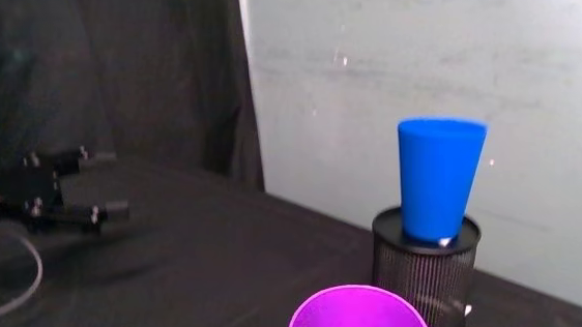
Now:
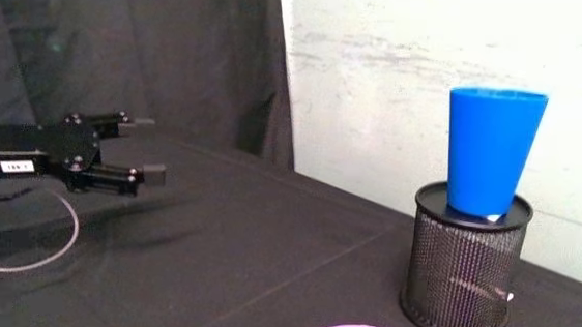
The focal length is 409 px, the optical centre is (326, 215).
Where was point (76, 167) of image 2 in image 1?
[36, 212]
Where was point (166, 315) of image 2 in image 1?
out of view
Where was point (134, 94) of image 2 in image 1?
[95, 118]
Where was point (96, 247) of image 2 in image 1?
[62, 285]
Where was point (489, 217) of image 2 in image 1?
[441, 241]
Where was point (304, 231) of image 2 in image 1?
[272, 253]
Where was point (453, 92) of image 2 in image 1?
[400, 126]
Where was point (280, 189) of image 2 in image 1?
[247, 211]
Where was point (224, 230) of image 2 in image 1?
[192, 257]
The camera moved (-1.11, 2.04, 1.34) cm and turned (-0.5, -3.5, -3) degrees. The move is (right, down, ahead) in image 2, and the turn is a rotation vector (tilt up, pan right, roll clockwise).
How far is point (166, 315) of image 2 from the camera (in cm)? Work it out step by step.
Match in image 1: out of view, so can't triangulate
Depth by eye ~ 32.5 cm
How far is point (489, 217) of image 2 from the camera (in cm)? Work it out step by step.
Match in image 1: (441, 241)
Lens distortion: small
Without the rotation = (441, 241) rotated by (0.5, 3.5, 3) degrees = (467, 245)
Shift in y = 245 - 217 = 28 px
Pixels from centre = 245 - 215 = 30 px
Depth = (focal length * move down - pixels from centre * move ahead) / shift = (409 * 2.04 - 30 * 1.34) / 28 = (834.36 - 40.2) / 28 = 794.16 / 28 = 28.4 cm
